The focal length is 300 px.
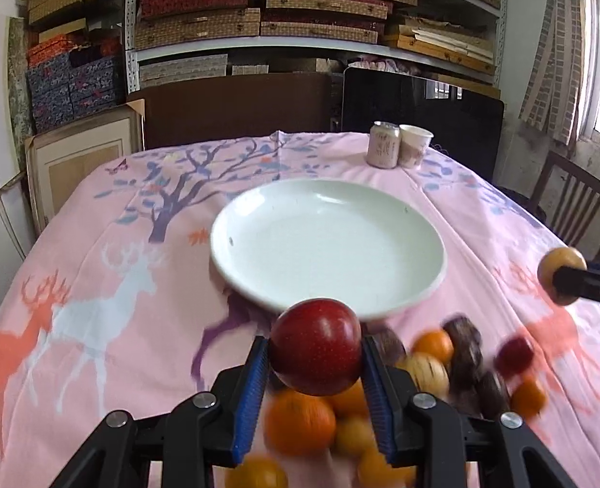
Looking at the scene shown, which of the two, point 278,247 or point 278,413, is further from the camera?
point 278,247

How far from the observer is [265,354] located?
107 mm

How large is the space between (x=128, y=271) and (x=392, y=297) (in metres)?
0.287

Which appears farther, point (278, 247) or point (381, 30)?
point (381, 30)

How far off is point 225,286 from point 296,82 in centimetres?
116.1

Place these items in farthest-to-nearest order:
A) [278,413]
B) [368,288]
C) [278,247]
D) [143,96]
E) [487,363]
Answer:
[143,96] > [278,247] > [368,288] > [487,363] > [278,413]

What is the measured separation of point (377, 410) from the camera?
3.02 inches

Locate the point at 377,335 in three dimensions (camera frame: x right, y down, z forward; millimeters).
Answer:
(61, 72, 221)

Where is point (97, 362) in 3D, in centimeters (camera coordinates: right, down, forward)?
(-17.9, 9.8, 19.9)

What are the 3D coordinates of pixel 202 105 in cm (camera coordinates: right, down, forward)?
(-42.0, -59.8, 113.1)

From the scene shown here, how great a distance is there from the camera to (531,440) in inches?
1.78

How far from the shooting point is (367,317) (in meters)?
0.221

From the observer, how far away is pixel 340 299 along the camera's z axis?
27.4 cm

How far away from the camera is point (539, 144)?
3.807ft

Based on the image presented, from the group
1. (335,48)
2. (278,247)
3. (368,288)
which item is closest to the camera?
(368,288)

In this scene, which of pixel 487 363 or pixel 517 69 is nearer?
pixel 487 363

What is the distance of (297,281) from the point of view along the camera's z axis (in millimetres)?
294

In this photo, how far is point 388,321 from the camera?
0.853 ft

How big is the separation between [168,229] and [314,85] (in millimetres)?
1092

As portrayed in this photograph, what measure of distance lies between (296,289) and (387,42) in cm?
140.1

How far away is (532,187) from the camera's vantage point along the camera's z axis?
1.283m

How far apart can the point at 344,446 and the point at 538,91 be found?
69.89 inches

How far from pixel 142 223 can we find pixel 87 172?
3.332 feet
